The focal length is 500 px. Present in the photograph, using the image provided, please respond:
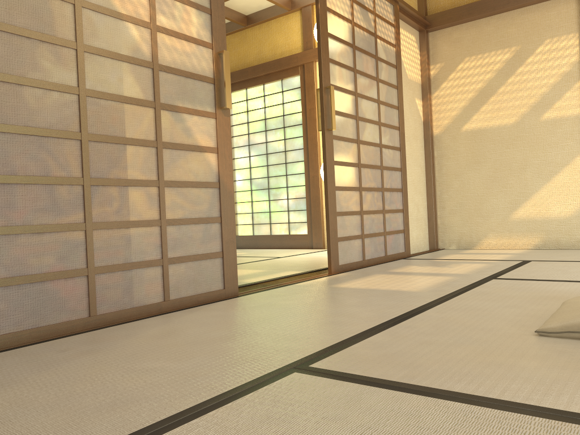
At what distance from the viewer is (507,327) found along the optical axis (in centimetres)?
169

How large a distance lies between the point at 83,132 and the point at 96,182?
0.67ft

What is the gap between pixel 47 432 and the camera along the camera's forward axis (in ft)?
3.29

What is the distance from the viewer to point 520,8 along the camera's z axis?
15.2 ft

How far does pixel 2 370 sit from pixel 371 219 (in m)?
2.93

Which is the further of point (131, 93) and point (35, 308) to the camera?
point (131, 93)

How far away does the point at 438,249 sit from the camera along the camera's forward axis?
5105mm

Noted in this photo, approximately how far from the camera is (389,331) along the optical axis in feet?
5.60

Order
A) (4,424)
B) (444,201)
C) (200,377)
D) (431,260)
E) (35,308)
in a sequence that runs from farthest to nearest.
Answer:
(444,201)
(431,260)
(35,308)
(200,377)
(4,424)

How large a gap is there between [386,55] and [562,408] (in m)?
3.71

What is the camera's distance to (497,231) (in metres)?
4.82

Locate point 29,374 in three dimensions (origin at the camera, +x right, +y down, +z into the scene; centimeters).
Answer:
(-73, 44, 141)

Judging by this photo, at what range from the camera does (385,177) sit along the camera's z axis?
417cm

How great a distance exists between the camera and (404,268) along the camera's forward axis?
11.7 feet

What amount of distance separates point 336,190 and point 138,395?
2.52 m

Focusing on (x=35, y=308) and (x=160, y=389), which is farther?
(x=35, y=308)

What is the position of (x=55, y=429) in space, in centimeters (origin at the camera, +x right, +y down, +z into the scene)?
(-47, 43, 102)

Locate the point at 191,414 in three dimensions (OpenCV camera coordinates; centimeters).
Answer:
(-21, 42, 106)

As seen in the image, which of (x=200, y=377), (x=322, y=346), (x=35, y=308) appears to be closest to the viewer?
(x=200, y=377)

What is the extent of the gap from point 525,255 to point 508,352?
2.97 metres

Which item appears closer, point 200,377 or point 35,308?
point 200,377

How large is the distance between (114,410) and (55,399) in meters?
0.20

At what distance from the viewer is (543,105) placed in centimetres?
455
